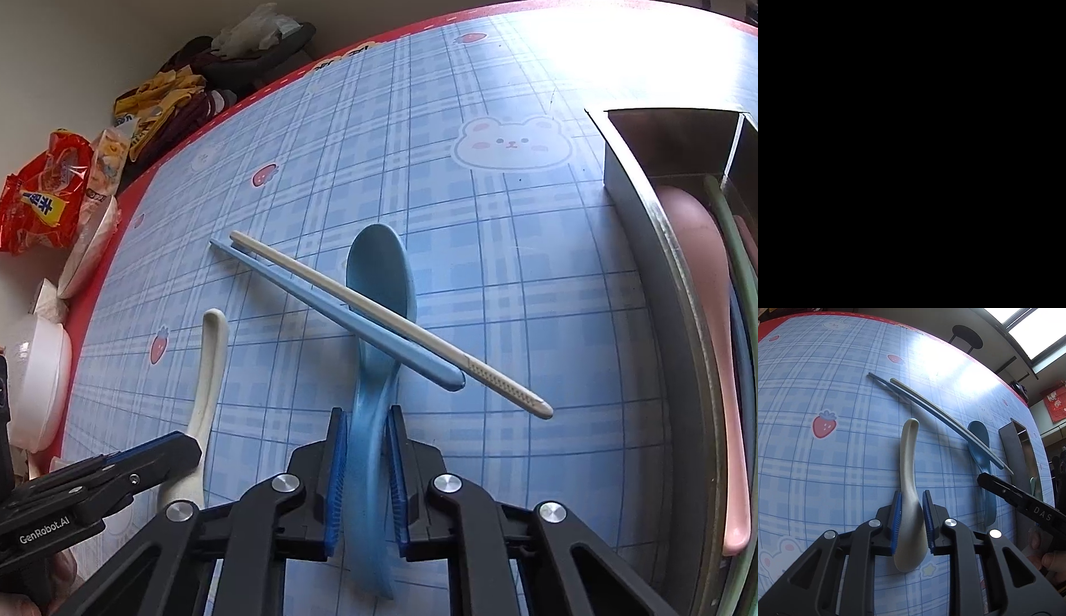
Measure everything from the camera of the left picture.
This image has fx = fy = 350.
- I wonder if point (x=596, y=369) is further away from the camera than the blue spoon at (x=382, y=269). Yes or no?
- no
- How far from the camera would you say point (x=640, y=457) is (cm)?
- ~8 cm
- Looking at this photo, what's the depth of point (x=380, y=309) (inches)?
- ~5 in
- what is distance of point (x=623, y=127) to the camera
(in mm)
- ~102 mm
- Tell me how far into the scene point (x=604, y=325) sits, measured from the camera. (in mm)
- ~109 mm
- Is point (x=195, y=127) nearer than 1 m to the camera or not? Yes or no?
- yes
